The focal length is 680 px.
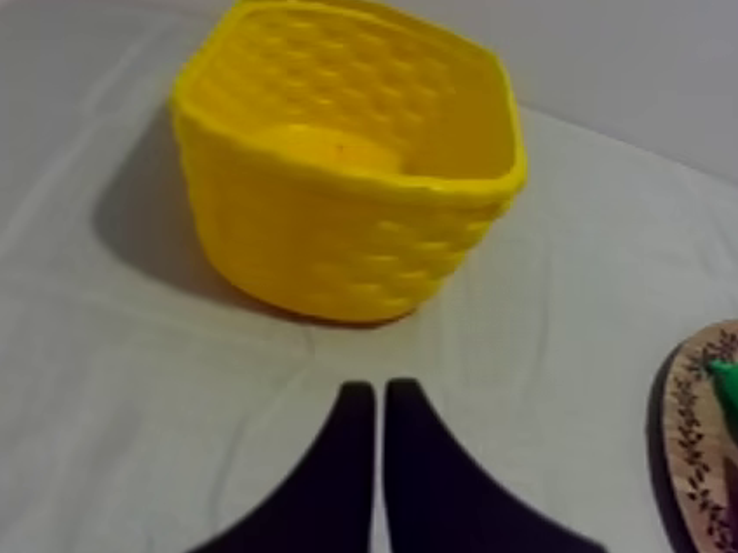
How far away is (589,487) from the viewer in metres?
0.348

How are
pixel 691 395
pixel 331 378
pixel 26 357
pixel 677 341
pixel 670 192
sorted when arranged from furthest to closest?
pixel 670 192 > pixel 677 341 > pixel 691 395 > pixel 331 378 > pixel 26 357

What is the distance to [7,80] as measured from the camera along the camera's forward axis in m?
0.505

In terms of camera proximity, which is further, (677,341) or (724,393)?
(677,341)

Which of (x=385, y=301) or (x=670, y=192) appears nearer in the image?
(x=385, y=301)

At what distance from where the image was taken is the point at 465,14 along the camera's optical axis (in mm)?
655

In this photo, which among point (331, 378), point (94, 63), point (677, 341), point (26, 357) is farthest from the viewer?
point (94, 63)

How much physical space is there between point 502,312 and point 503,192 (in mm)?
130

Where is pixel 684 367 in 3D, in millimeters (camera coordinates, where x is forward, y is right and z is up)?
(429, 220, -63)

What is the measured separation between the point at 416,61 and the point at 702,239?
33.5 cm

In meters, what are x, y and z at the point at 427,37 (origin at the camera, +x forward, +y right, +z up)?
(0.482, 0.044, 0.180)

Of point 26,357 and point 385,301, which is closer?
point 26,357

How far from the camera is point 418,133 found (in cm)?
52.3

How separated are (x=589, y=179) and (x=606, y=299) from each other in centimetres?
18.3

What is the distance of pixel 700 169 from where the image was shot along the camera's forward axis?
2.401 feet

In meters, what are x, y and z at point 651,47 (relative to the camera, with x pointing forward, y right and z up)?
(0.651, 0.304, 0.247)

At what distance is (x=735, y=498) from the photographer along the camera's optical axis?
0.352m

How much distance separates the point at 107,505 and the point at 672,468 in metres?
0.307

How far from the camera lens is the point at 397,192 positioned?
0.315 m

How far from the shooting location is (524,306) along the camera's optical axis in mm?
456

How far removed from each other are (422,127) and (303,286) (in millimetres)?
210

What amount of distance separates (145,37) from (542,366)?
49.2 centimetres

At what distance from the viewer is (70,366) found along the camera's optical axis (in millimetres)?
323
